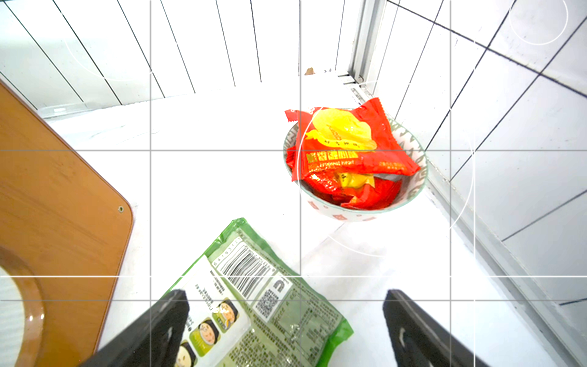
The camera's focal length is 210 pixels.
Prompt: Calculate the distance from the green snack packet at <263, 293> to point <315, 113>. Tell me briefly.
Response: Around 14 cm, point to point.

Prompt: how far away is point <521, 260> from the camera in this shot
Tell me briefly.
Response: Estimated at 20 cm.

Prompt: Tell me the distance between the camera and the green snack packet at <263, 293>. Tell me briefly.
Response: About 15 cm from the camera.

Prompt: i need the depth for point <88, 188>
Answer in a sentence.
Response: The camera is 17 cm from point <88, 188>.

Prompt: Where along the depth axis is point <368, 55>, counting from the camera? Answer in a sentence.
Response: The depth is 38 cm.

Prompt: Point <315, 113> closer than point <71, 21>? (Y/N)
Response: Y

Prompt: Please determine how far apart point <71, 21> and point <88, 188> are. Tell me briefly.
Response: Approximately 29 cm.

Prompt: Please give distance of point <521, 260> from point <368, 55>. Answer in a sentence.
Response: The distance is about 35 cm.

